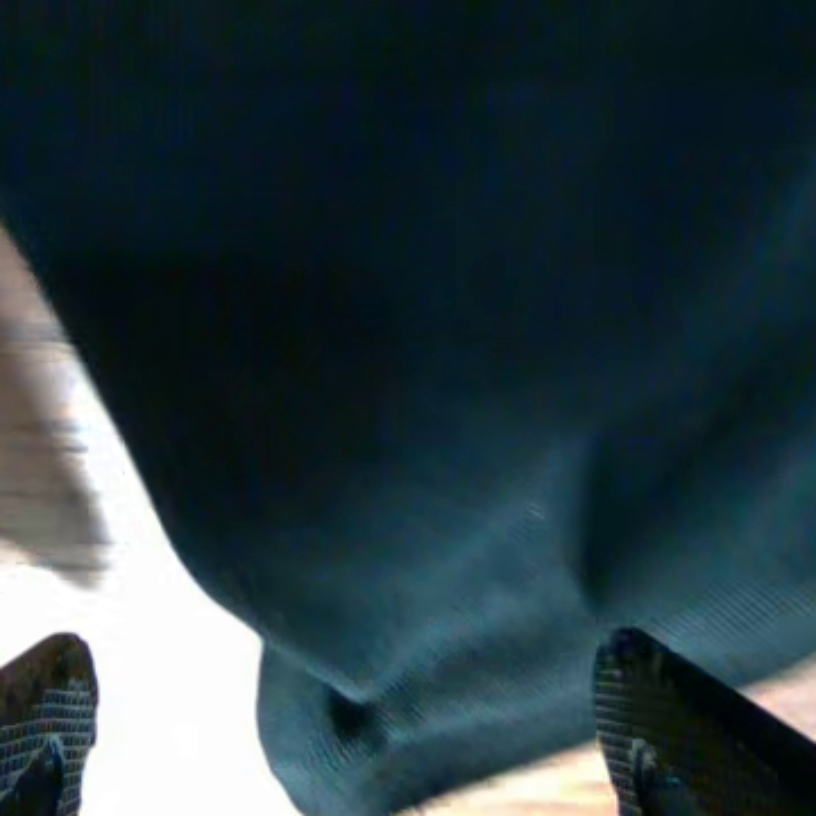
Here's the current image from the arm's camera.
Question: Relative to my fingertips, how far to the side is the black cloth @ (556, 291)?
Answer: Right: 24mm

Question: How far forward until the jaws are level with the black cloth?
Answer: 9mm

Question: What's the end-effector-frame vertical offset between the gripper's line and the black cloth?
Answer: Up: 48mm

